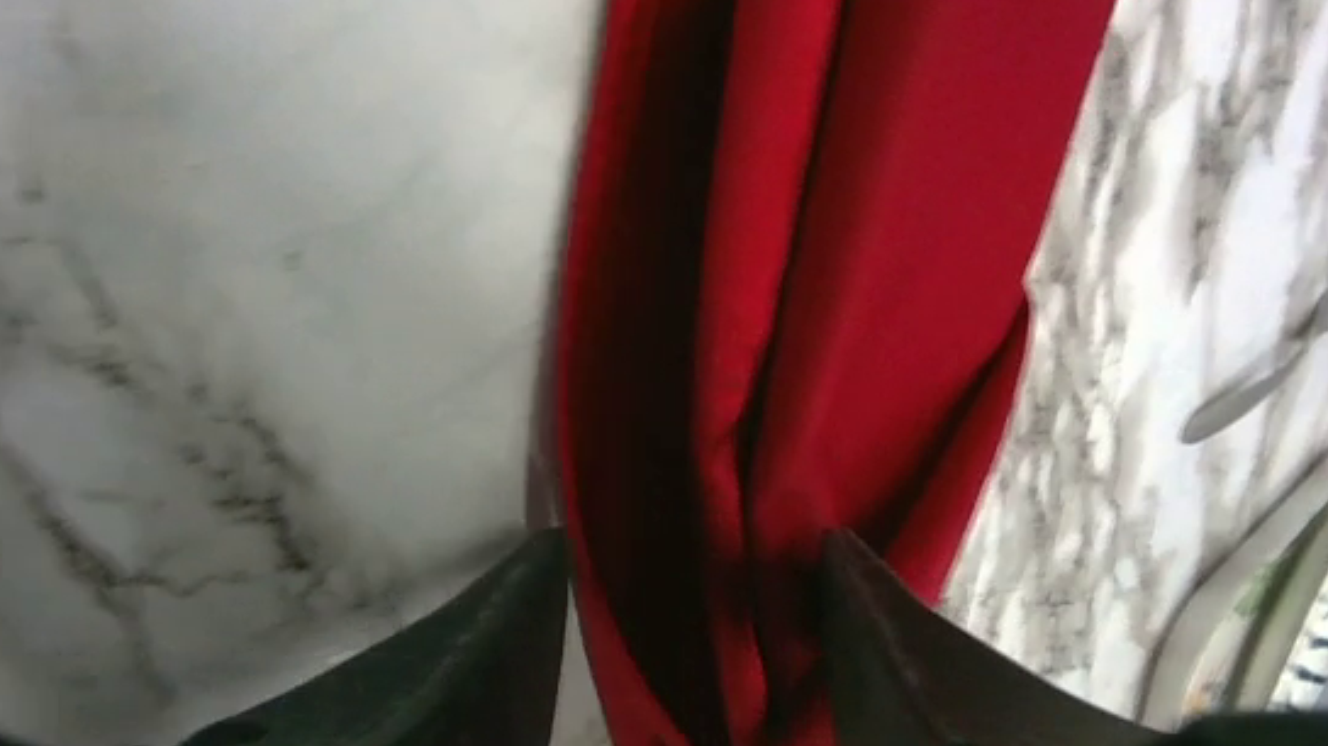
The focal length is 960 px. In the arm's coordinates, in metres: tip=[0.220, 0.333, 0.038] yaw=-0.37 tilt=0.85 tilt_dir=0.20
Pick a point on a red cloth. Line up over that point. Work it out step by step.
Red cloth: at (856, 30)
Spot straight below the gripper: (691, 553)
Error right in the picture: about 0.030 m
Error up in the picture: about 0.074 m
Picture right, in the arm's axes = (cos(yaw), sin(yaw)) = (cos(-0.37), sin(-0.37)) = (0.932, -0.362)
Picture up, in the arm's axes = (-sin(yaw), cos(yaw)) = (0.362, 0.932)
Move = error right * picture right + error up * picture up = 0.030 * (0.932, -0.362) + 0.074 * (0.362, 0.932) = (0.055, 0.058) m
Goal = tip + move = (0.220, 0.333) + (0.055, 0.058) = (0.275, 0.391) m
Length of the move = sqrt(0.055^2 + 0.058^2) = 0.080 m
Already lined up (within 0.02 m)? 0.080 >= 0.02, so no
